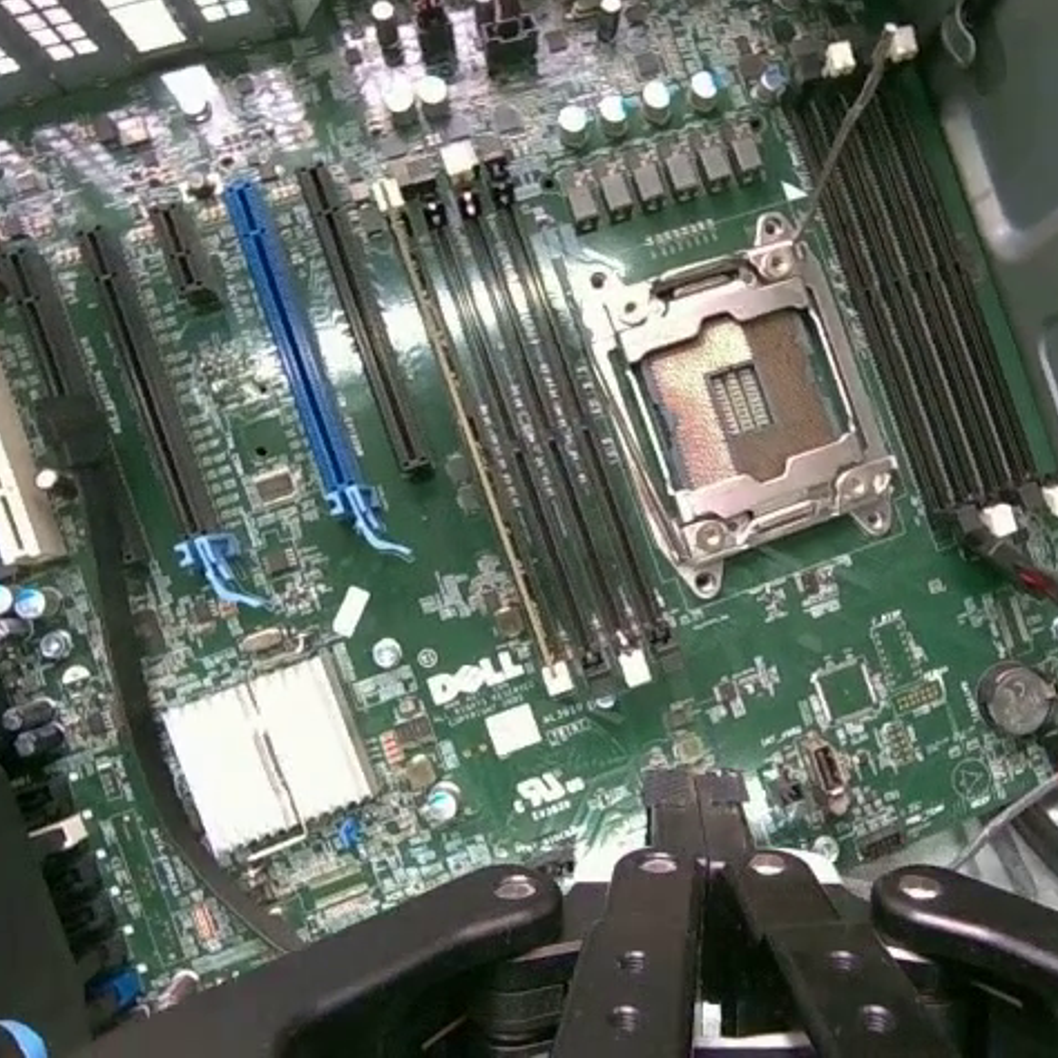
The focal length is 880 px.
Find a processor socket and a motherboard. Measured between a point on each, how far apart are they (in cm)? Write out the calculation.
Processor socket: at (742, 405), depth ~ 26.3 cm
Motherboard: at (543, 478), depth ~ 25.5 cm
Gap in the image plane ~ 6.2 cm
Depth gap = 26.3 - 25.5 = 0.8 cm
Straight-line distance = sqrt(gap in the image plane**2 + depth gap**2) = sqrt(6.2**2 + 0.8**2) = 6.3 cm
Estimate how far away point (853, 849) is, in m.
0.264
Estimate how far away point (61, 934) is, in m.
0.214
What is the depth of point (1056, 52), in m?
0.226
